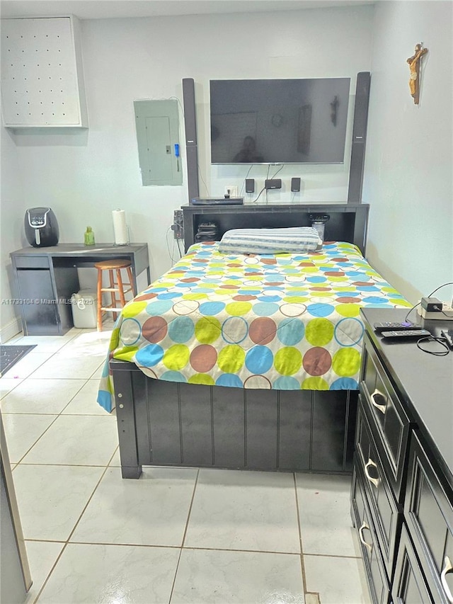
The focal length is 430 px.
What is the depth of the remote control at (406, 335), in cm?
118.7
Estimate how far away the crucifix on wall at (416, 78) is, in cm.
217.2
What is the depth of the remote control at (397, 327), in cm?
123.8
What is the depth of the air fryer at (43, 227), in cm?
357.6
